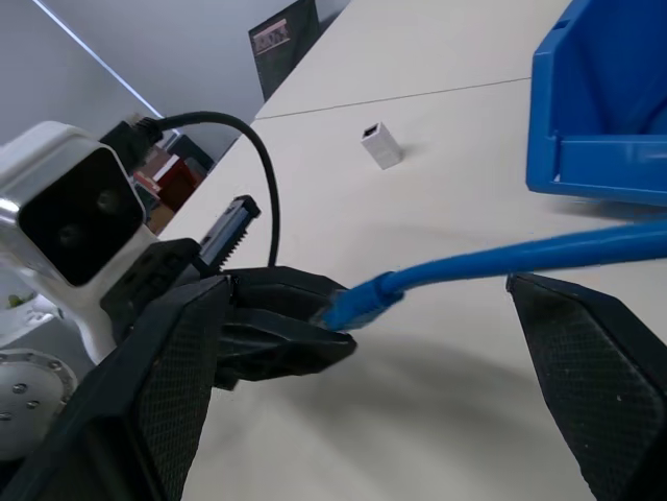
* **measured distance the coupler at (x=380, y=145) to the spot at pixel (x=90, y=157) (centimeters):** 24
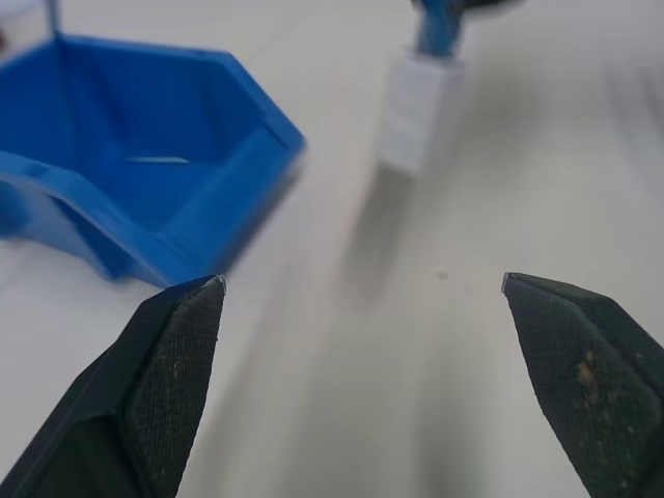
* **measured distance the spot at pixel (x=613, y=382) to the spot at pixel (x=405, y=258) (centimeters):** 16
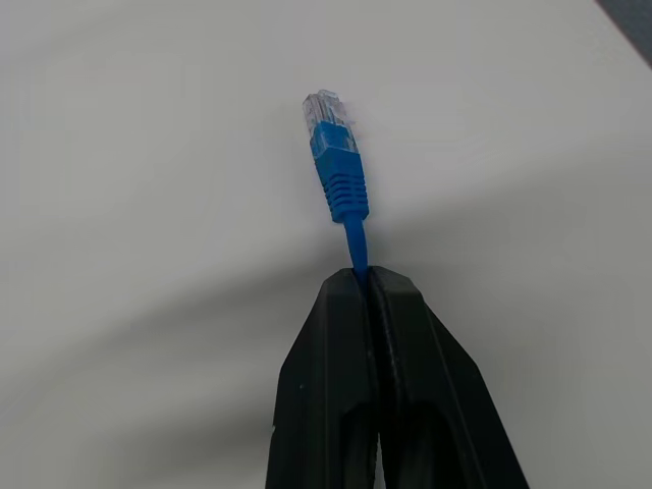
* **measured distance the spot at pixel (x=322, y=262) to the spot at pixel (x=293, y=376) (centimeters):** 5
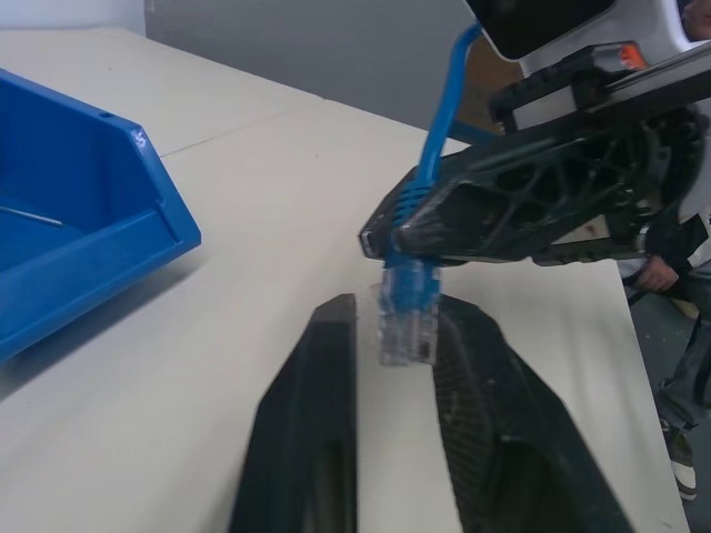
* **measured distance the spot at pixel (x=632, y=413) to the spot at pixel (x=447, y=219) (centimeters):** 23
